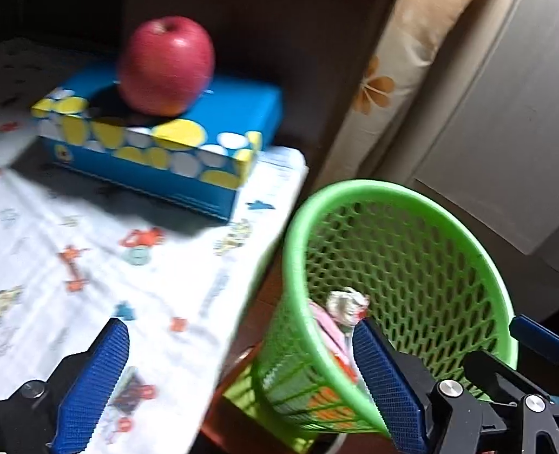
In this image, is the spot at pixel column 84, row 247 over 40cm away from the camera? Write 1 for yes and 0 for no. 0
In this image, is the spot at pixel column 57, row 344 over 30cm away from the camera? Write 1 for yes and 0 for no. 0
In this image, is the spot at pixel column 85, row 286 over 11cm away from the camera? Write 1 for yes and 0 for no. 1
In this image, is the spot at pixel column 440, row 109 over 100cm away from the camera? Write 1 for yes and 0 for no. 0
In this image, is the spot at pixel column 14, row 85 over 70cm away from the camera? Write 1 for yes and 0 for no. 0
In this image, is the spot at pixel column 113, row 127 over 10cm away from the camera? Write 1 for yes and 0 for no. 1
